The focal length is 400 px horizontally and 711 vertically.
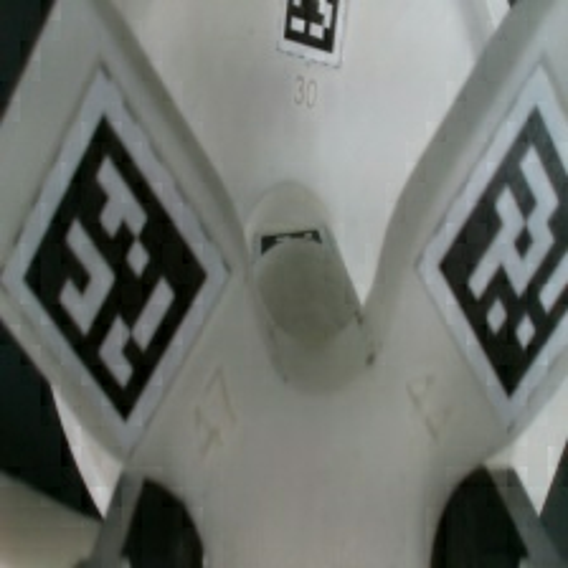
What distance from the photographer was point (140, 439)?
0.215ft

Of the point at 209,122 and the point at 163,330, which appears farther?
the point at 209,122

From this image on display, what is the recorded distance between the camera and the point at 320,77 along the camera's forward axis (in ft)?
0.53

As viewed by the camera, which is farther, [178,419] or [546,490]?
[546,490]

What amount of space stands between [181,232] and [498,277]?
4.8 centimetres

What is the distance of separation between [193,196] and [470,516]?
55 millimetres

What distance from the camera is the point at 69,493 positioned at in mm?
190

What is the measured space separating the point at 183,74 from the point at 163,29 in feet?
0.04

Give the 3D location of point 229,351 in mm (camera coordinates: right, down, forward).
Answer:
(-9, 6, 63)

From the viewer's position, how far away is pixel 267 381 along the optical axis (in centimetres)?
6.4

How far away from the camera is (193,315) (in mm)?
61

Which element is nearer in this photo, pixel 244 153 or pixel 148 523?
pixel 148 523

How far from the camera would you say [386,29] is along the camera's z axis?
158 millimetres

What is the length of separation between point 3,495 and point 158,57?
133 millimetres

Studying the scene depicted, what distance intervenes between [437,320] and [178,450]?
1.70 inches

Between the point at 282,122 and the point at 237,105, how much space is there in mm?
19

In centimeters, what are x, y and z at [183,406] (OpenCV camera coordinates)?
(-1.7, 1.2, 6.4)

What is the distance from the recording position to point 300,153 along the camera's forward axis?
0.542ft

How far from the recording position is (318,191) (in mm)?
168

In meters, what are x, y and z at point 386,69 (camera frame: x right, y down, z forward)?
(0.039, -0.047, 0.161)

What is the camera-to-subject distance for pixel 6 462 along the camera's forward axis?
0.18 m
